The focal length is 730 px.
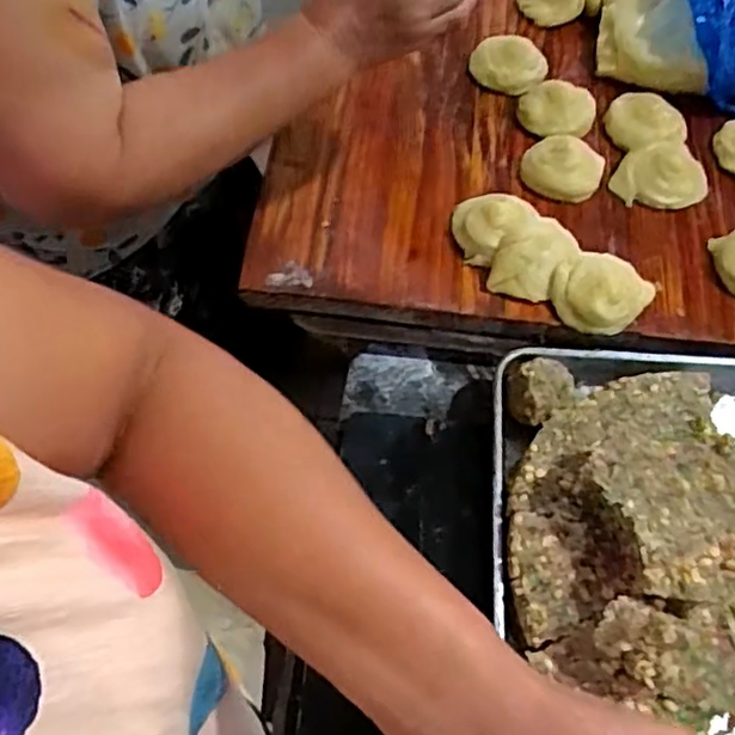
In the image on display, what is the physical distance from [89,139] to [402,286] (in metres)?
0.321

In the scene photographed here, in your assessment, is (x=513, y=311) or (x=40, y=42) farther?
(x=513, y=311)

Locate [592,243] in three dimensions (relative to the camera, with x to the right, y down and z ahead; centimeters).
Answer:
(22.0, -12.1, 71.3)

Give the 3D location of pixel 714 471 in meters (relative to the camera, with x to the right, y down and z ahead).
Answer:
(0.283, 0.085, 0.586)

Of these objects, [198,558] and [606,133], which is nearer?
[198,558]

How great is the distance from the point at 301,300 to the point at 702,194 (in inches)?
17.00

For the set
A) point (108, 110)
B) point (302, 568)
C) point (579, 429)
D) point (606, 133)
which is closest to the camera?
point (302, 568)

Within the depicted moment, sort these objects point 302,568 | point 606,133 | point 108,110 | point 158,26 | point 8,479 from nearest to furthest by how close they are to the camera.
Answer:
point 8,479 → point 302,568 → point 108,110 → point 158,26 → point 606,133

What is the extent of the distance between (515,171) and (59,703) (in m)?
0.690

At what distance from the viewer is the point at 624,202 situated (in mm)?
749

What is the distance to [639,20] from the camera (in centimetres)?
83.1

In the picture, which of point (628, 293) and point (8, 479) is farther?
point (628, 293)

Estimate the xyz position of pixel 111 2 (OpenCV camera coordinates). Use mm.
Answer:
(-166, -237, 491)

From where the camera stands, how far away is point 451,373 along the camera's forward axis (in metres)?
0.716

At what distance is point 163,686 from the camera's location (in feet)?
0.827

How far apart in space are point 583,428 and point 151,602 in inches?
17.14

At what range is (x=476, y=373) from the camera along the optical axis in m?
0.720

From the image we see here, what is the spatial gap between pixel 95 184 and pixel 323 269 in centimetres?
25.4

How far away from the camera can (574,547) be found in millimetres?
548

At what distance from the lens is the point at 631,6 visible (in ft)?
2.779

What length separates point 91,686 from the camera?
0.735 feet

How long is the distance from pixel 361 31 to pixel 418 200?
0.220 meters

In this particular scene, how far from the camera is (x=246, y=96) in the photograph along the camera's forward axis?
537 mm
